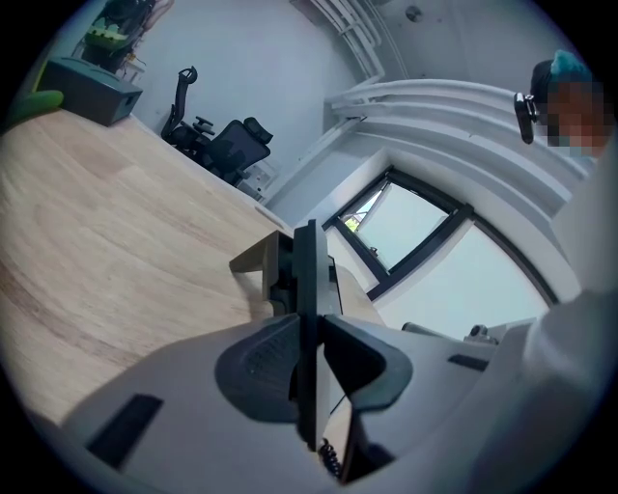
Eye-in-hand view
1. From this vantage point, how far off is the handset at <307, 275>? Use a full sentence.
Relative to the camera, the handset at <307, 275> sits at a depth of 0.107 metres.
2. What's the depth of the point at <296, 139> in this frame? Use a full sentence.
Seen from the camera, the point at <296, 139> lies at a depth of 1.781 metres.
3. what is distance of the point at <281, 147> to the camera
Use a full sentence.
In this image, the depth of the point at <281, 147> is roughly 1.787 metres.
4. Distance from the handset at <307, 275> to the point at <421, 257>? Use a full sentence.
The point at <421, 257> and the handset at <307, 275> are 1.072 metres apart.
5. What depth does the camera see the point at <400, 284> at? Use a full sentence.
The camera sees the point at <400, 284> at a depth of 0.948 metres.
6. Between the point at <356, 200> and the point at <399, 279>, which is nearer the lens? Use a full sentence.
Out of the point at <399, 279> and the point at <356, 200>, closest to the camera is the point at <399, 279>.
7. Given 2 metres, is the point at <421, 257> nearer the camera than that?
Yep
